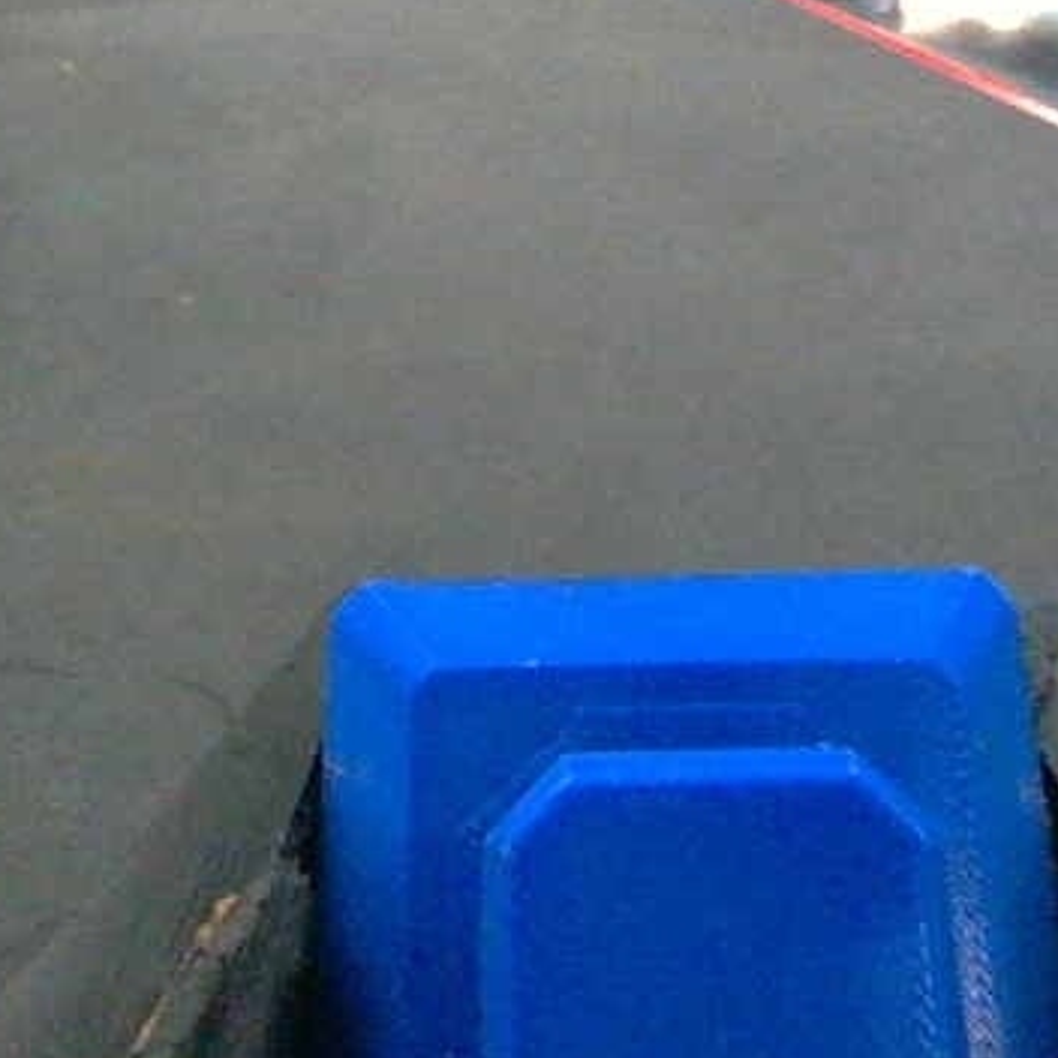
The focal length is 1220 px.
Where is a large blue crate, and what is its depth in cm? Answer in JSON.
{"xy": [692, 825], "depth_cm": 6.4}
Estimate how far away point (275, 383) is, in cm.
53.9
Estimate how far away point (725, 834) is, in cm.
6.4
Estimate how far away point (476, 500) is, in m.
0.47
